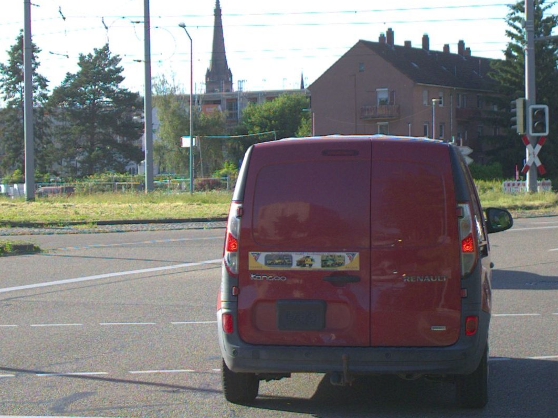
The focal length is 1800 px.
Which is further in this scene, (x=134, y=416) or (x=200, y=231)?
(x=200, y=231)

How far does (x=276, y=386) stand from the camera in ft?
37.9

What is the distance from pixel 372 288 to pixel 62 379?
321 cm

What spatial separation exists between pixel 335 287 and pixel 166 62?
201 ft

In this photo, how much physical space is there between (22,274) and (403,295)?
14.9 meters

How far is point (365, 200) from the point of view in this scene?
10.9m

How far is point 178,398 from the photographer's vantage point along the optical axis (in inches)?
474

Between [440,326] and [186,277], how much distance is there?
1373cm

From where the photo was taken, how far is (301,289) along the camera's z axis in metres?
10.9

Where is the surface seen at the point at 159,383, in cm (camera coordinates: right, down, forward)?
(-85, 124, 1286)

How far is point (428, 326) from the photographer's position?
1083 cm

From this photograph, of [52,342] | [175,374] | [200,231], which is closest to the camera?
[175,374]

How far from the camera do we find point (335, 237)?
10890 mm

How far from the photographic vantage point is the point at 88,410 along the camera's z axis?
1147 centimetres

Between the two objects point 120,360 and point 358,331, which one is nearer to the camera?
point 358,331

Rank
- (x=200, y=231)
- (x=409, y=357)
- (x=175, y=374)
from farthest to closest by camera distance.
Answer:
(x=200, y=231) → (x=175, y=374) → (x=409, y=357)

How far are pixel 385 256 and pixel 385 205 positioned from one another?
0.98 ft

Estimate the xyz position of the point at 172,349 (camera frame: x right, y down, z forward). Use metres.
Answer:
(-0.91, 1.19, 15.27)

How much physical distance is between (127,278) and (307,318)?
44.7 ft

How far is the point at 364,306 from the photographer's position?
35.6 ft

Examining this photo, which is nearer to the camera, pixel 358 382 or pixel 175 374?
pixel 358 382

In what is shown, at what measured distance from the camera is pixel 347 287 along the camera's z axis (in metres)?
10.8

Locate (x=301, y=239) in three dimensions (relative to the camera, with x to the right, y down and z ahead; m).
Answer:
(0.14, 0.19, 10.94)
